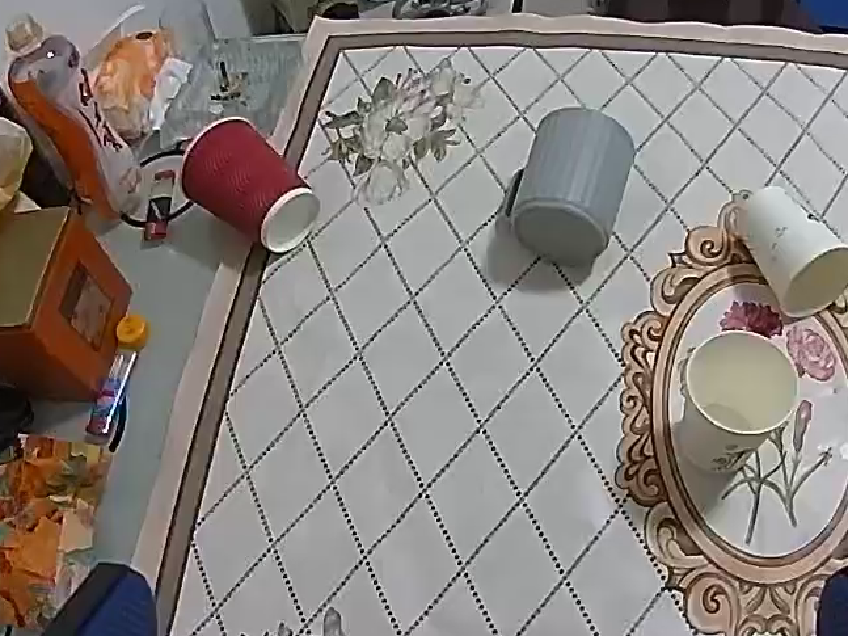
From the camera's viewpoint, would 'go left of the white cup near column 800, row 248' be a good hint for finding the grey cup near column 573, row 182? Yes
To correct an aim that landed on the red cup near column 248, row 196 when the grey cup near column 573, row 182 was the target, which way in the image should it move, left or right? Right
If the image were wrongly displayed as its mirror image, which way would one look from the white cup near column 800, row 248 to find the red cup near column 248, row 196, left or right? Right
